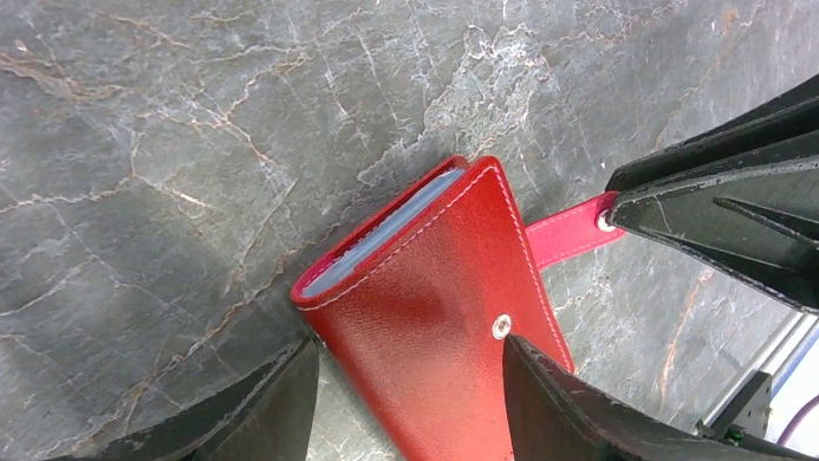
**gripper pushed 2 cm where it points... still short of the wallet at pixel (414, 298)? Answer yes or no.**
No.

